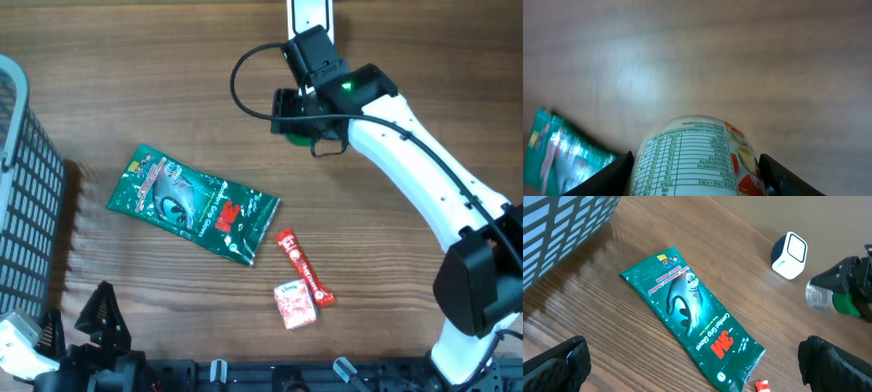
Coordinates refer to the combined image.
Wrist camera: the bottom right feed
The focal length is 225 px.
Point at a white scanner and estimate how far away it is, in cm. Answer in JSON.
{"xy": [789, 255], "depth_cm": 66.2}
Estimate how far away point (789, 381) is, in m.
0.47
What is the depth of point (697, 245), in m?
0.57
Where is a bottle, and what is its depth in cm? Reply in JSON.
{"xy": [827, 297], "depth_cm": 39.2}
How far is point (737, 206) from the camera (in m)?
0.75
